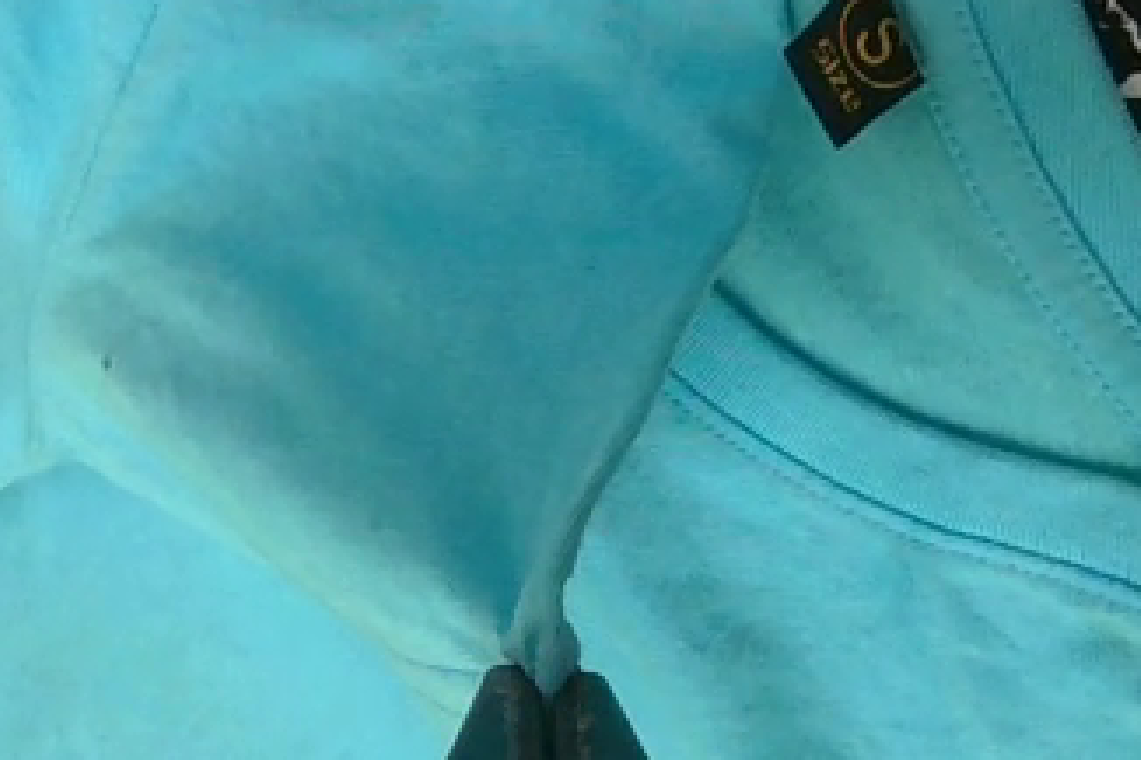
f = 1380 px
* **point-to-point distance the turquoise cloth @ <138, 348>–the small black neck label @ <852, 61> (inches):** 5
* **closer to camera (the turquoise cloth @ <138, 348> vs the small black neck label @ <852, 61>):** small black neck label
